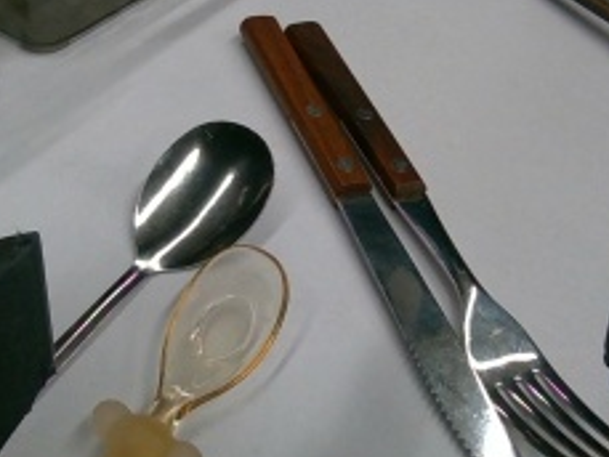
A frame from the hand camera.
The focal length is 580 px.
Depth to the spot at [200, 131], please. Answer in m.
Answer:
It's 0.179 meters away.
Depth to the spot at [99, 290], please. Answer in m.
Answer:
It's 0.159 meters away.
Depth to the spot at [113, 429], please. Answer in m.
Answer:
It's 0.129 meters away.
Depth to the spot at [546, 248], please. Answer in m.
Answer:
It's 0.200 meters away.
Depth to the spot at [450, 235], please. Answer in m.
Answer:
It's 0.196 meters away.
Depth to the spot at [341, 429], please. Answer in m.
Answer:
It's 0.148 meters away.
